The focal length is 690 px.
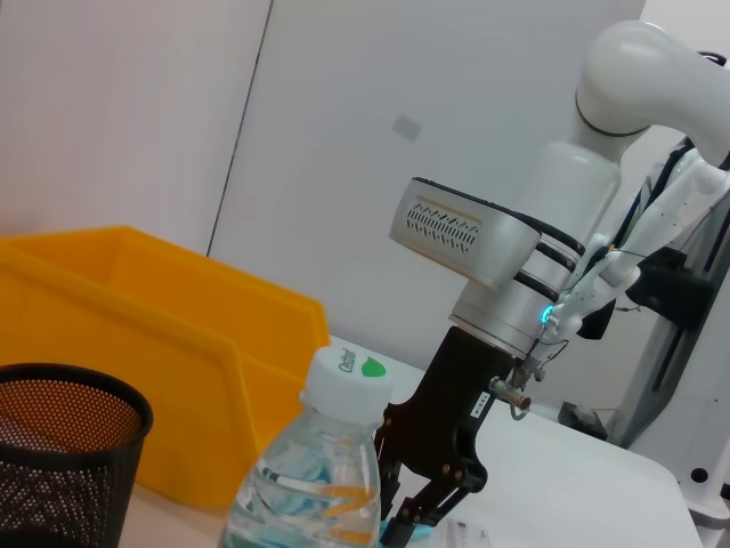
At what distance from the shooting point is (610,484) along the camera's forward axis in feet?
2.209

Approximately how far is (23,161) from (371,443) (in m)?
0.397

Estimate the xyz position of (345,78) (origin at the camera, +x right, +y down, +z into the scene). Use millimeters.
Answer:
(-15, -234, 821)

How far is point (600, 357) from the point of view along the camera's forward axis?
8.327ft

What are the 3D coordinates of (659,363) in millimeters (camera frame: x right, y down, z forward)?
(868, 249, 2015)

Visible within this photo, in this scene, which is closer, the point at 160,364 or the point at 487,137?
the point at 160,364

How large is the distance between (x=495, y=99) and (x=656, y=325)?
5.013ft

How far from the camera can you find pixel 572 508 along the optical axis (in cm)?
60.2

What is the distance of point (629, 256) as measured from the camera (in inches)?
70.92

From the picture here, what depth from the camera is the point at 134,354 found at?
424mm

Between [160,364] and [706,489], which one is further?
[706,489]

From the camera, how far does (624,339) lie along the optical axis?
250.7 centimetres

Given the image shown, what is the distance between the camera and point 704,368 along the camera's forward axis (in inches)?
74.69

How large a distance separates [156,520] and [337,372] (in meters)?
0.241

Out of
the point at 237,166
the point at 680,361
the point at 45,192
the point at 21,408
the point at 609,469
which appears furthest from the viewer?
the point at 680,361

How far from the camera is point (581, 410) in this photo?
7.489 ft

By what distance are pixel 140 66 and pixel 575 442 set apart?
0.576 metres
